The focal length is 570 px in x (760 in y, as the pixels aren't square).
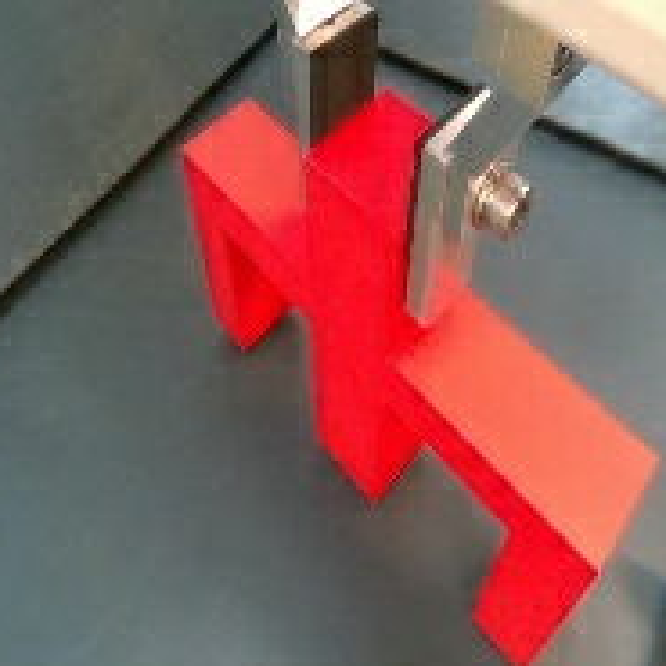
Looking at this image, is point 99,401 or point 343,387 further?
point 99,401

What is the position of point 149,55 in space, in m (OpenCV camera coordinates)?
(-0.097, -0.110, 0.300)

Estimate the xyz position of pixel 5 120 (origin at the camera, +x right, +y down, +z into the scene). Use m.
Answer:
(-0.145, -0.070, 0.252)

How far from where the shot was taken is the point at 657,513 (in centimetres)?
20.2

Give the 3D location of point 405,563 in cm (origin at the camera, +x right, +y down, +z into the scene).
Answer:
(2.5, 6.0, 19.4)

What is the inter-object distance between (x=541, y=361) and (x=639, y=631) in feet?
0.287

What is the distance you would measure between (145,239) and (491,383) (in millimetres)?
187

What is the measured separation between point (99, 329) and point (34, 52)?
0.340 ft

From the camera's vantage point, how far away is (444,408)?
0.144 meters

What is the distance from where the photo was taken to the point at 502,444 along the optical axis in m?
0.139

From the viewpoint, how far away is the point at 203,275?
0.856 feet

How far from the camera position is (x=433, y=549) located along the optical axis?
7.72 inches

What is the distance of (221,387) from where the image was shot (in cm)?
23.1

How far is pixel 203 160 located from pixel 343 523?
4.17 inches

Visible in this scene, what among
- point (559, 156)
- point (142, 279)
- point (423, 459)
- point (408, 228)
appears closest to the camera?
point (408, 228)

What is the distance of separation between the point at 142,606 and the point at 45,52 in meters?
0.197

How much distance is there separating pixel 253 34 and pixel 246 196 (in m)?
0.199

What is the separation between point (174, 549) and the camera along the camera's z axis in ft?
0.647

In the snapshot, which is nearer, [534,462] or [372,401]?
[534,462]

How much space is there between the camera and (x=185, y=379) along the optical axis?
23.2 centimetres

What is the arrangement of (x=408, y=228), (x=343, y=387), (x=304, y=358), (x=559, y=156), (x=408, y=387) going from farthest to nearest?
(x=559, y=156)
(x=304, y=358)
(x=343, y=387)
(x=408, y=387)
(x=408, y=228)

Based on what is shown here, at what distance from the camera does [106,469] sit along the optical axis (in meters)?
0.212
